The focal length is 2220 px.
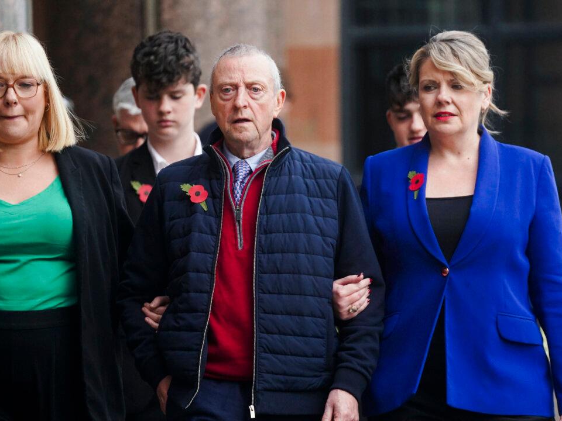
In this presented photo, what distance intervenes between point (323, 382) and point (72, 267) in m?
1.13

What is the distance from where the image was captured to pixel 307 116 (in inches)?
639

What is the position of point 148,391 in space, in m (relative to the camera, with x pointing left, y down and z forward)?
(0.58, 0.79, 9.68)

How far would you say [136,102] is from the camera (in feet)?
34.8

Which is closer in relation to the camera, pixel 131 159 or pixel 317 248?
pixel 317 248

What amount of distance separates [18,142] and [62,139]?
0.19 metres

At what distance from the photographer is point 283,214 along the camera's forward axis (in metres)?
7.94

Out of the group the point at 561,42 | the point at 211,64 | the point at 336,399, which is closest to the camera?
the point at 336,399

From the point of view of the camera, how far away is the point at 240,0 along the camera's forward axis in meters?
13.9

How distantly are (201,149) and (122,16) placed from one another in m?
3.53

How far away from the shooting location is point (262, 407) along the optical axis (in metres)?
7.60

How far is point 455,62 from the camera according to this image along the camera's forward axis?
8.13 metres

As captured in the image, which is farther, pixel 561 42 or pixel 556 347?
pixel 561 42

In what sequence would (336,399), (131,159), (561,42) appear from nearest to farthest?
(336,399), (131,159), (561,42)

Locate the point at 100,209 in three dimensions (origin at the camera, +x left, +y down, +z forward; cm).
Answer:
(70, 0, 858)

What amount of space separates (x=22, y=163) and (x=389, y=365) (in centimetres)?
160

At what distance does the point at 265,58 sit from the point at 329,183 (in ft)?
1.77

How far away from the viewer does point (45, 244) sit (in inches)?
322

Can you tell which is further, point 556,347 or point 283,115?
point 283,115

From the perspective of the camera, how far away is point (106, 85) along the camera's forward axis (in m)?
13.7

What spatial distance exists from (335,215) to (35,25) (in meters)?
7.23

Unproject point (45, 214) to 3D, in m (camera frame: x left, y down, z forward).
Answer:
(0.87, 0.02, 8.19)

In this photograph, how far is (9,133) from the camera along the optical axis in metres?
8.30
